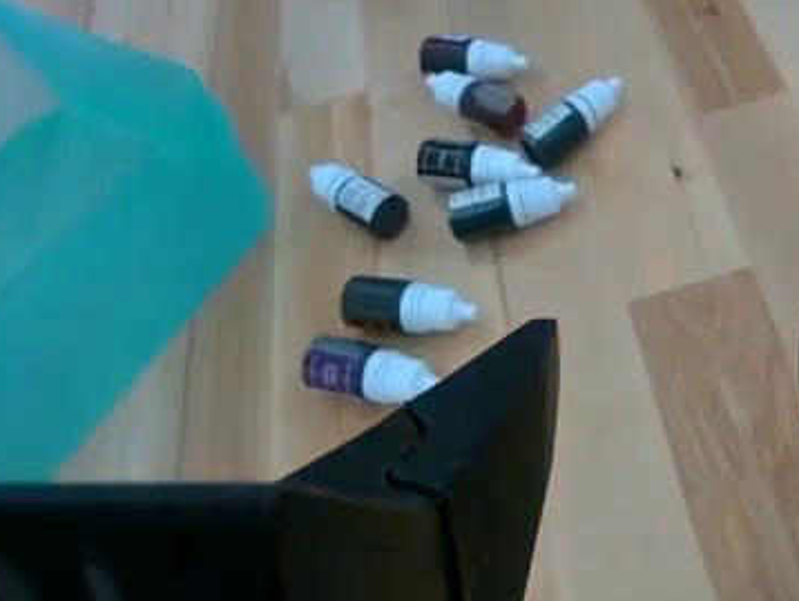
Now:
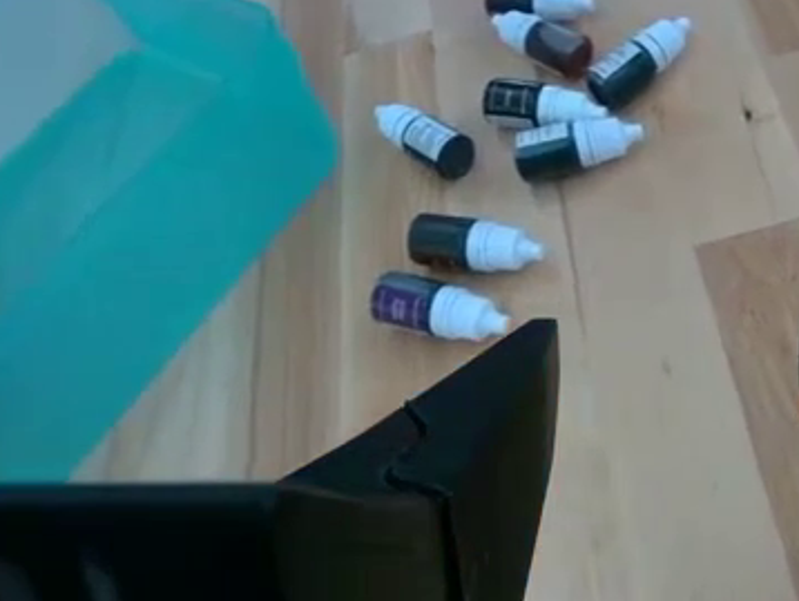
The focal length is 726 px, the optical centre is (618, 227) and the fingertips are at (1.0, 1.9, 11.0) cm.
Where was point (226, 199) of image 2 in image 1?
[153, 266]
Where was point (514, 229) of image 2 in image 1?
[448, 289]
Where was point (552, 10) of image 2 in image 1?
[486, 70]
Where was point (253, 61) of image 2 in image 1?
[182, 123]
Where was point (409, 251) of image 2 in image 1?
[342, 314]
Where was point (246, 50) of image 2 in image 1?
[175, 112]
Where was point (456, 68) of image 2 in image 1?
[391, 128]
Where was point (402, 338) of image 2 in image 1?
[334, 404]
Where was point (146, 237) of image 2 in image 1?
[67, 307]
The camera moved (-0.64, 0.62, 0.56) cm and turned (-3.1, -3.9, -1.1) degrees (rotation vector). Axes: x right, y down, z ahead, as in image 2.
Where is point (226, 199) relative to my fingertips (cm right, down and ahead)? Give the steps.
In image 1: (153, 266)
Lens distortion: small, but the point shifts too little to triangulate reliably
Estimated depth ≈ 26.1 cm
Right of the camera = (x - centre x) · depth / focal length = (226 - 618) · 26.1 / 726 = -14.1 cm
Down from the camera = (y - centre y) · depth / focal length = (199 - 227) · 26.1 / 726 = -1.0 cm
Offset = (right, down, depth) - fingertips = (-14.1, -1.0, 26.1) - (1.0, 1.9, 11.0) = (-15.1, -2.9, 15.1) cm
Would the fingertips close on that exact spot? no
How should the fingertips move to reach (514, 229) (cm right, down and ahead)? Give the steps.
In image 1: (448, 289)
Lens distortion: small
Corrected for the turn = (448, 289) rotated by (3.1, 3.9, 1.1) degrees = (499, 246)
Disparity in y = 246 - 229 = 17 px
Pixels from centre = 246 - 227 = 19 px
Depth = (focal length · move down - pixels from centre · move ahead) / disparity = (726 · 0.62 - 19 · 0.56) / 17 = (450.12 - 10.64) / 17 = 439.48 / 17 = 25.9 cm
Right of the camera = (x - centre x) · depth / focal length = (514 - 618) · 25.9 / 726 = -3.7 cm
Down from the camera = (y - centre y) · depth / focal length = (229 - 227) · 25.9 / 726 = 0.1 cm
Offset = (right, down, depth) - fingertips = (-3.7, 0.1, 25.9) - (1.0, 1.9, 11.0) = (-4.7, -1.8, 14.9) cm
Would the fingertips close on that exact spot? no
